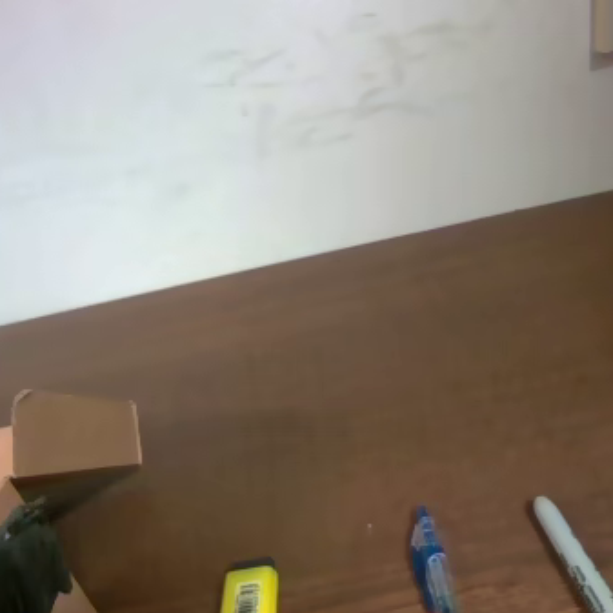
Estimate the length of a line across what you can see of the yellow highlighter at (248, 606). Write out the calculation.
Physical size ≈ 2.4 cm
Endpoints: (222, 605), (275, 608)
Size in pixels = sqrt((275 - 222)^2 + (608 - 605)^2) = 53 px
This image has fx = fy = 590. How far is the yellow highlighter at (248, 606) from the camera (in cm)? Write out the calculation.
Depth = focal length * physical size / size in pixels = 590 * 2.4 / 53 = 26.7 cm
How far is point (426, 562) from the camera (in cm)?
27.6
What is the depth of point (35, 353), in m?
0.548
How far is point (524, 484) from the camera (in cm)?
31.4
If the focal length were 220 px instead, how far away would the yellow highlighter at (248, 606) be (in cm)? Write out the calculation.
Depth = focal length * physical size / size in pixels = 220 * 2.4 / 53 = 10.0 cm
